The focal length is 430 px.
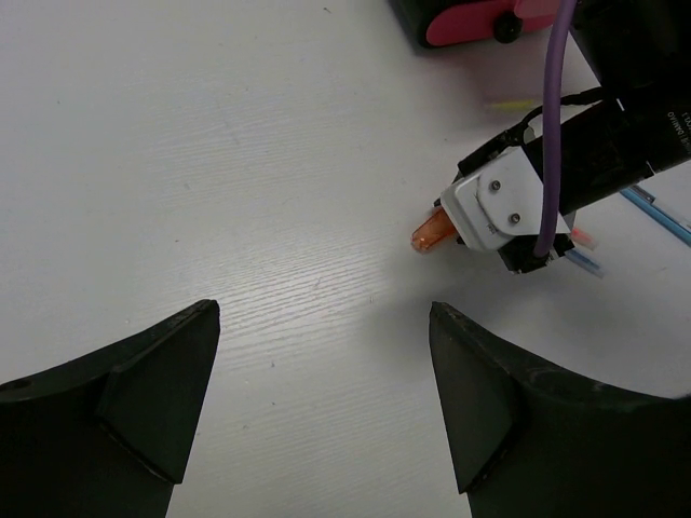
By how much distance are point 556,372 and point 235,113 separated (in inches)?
15.35

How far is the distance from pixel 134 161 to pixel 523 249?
1.082ft

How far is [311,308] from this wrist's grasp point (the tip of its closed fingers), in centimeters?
20.8

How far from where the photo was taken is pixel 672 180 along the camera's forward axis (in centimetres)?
45.3

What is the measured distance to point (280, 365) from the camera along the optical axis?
0.338 metres

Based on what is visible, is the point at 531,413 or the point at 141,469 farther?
the point at 141,469

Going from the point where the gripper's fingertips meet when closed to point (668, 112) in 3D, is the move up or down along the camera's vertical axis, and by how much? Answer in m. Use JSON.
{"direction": "up", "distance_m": 0.097}

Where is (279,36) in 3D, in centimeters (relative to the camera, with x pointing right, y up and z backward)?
(-6.2, 24.1, -44.6)

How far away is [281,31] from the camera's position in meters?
0.448

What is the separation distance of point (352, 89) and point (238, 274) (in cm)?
22.8

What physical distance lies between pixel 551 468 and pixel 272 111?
15.94 inches

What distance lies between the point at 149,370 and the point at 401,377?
10.98 inches

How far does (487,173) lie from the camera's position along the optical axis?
0.217 meters

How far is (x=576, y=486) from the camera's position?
0.200ft

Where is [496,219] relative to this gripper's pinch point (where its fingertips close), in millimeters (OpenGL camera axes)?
(87, 39, -69)

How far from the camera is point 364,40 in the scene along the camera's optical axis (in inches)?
18.08

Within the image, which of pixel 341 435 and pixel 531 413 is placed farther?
pixel 341 435

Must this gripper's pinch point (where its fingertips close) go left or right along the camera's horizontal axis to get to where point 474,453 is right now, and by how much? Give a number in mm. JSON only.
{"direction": "right", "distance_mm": 37}

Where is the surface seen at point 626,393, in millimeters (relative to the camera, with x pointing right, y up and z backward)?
(51, -23, -74)

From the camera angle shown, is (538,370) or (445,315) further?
(445,315)

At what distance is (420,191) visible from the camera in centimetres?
40.7

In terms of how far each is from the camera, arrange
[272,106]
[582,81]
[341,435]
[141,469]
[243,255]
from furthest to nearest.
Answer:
[582,81], [272,106], [243,255], [341,435], [141,469]

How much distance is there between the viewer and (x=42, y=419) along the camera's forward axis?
0.202ft

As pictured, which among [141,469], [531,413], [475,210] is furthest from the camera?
[475,210]

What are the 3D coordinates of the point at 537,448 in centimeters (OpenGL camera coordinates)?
(3.2, -3.0, -6.7)

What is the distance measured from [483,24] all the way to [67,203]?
1.461 ft

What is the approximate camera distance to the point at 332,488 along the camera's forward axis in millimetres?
315
